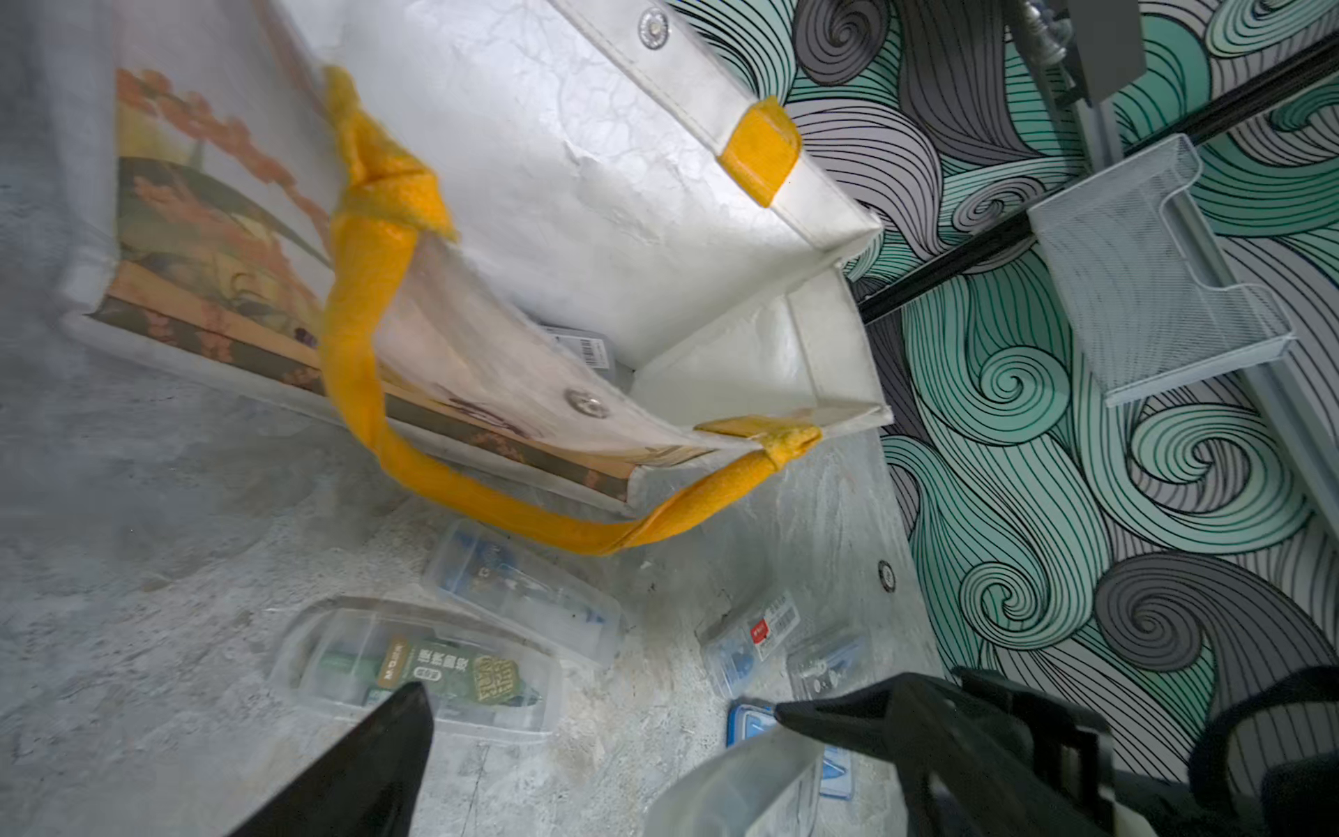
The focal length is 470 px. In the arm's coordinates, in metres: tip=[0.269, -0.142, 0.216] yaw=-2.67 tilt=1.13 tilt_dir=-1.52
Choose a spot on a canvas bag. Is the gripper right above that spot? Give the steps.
Canvas bag: at (579, 182)
Spot straight below the gripper: (387, 700)
Gap right in the picture: about 0.000 m
Gap up in the picture: about 0.220 m
Picture right, in the arm's axes = (cos(yaw), sin(yaw)) = (cos(-2.67), sin(-2.67)) = (-0.891, -0.454)
Picture up, in the arm's axes = (-sin(yaw), cos(yaw)) = (0.454, -0.891)
Move = gap right * picture right + gap up * picture up = 0.000 * (-0.891, -0.454) + 0.220 * (0.454, -0.891) = (0.100, -0.196) m
Target = tip + move = (0.269, -0.142) + (0.100, -0.196) = (0.369, -0.338) m
Distance to move = sqrt(0.100^2 + (-0.196)^2) = 0.220 m
Lined up (within 0.02 m)? 0.220 >= 0.02, so no
